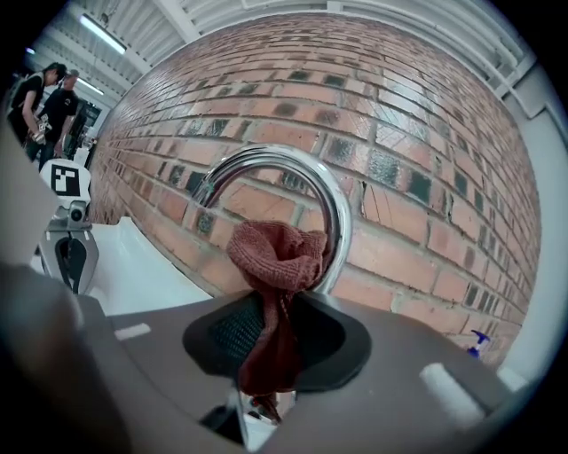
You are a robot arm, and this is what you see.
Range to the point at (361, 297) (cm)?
15.7 centimetres
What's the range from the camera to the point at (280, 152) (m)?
0.097 metres
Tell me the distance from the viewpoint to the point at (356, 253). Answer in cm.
16.4 centimetres
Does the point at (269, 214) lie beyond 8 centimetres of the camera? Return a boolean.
true
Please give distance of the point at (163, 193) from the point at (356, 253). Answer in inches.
15.5 inches
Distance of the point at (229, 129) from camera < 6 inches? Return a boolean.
false
